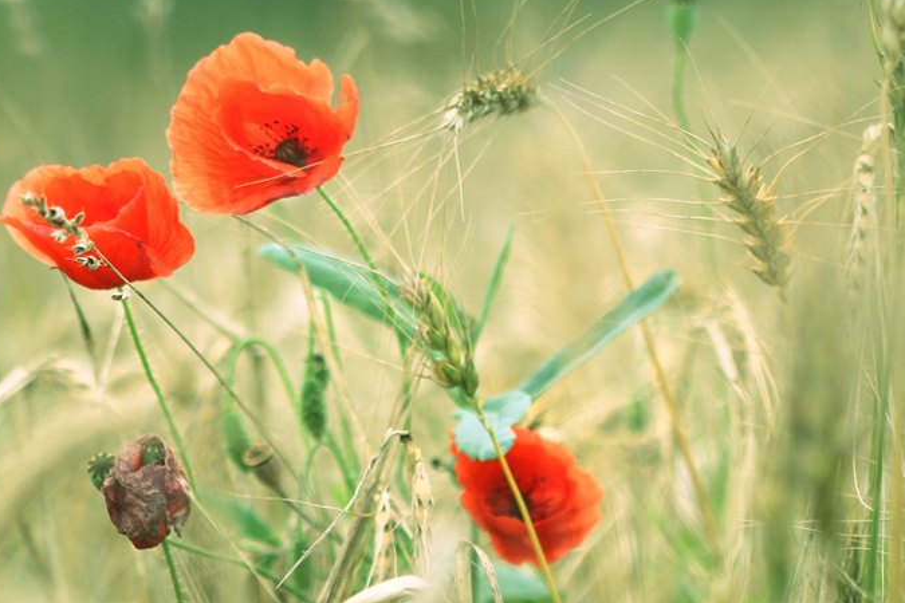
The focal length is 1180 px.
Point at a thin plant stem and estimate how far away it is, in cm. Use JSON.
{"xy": [656, 358], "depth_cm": 49.2}
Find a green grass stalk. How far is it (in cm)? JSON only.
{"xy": [531, 532], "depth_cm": 38.7}
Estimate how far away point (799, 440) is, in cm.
30.3
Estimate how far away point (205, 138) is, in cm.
42.2
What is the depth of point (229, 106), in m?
0.418
